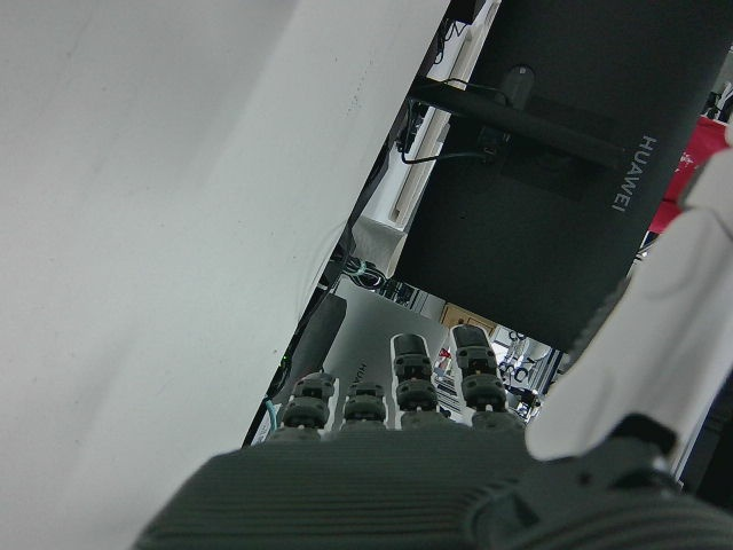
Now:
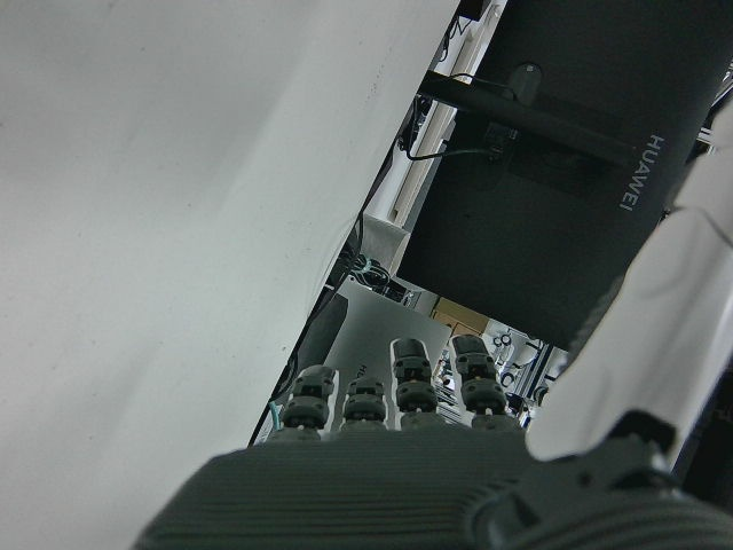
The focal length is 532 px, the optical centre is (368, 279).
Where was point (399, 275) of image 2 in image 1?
[395, 277]
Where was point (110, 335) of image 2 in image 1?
[89, 347]
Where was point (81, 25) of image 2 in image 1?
[41, 74]
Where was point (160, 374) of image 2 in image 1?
[144, 381]
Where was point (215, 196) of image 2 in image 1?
[190, 214]
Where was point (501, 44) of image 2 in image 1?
[494, 47]
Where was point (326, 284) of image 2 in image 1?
[320, 285]
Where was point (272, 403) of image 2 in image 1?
[268, 403]
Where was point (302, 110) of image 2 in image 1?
[277, 128]
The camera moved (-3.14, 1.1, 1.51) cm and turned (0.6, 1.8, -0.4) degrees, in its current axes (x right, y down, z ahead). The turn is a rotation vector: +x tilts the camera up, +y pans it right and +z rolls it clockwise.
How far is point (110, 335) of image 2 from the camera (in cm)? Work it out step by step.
Match in image 1: (89, 347)
Lens distortion: small
Corrected for the turn = (89, 347) rotated by (-0.6, -1.8, 0.4) degrees = (66, 352)
Shift in x = 66 - 110 = -44 px
Pixels from centre = 66 - 368 = -302 px
Depth = (focal length * move right - pixels from centre * move ahead) / shift = (532 * (-3.14) - (-302) * 1.51) / (-44) = (-1670.48 - (-456.02)) / (-44) = -1214.46 / (-44) = 27.6 cm
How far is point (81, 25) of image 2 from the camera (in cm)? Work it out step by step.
Match in image 1: (41, 74)
Lens distortion: small
Corrected for the turn = (41, 74) rotated by (-0.6, -1.8, 0.4) degrees = (20, 74)
Shift in x = 20 - 81 = -61 px
Pixels from centre = 20 - 368 = -348 px
Depth = (focal length * move right - pixels from centre * move ahead) / shift = (532 * (-3.14) - (-348) * 1.51) / (-61) = (-1670.48 - (-525.48)) / (-61) = -1145 / (-61) = 18.8 cm
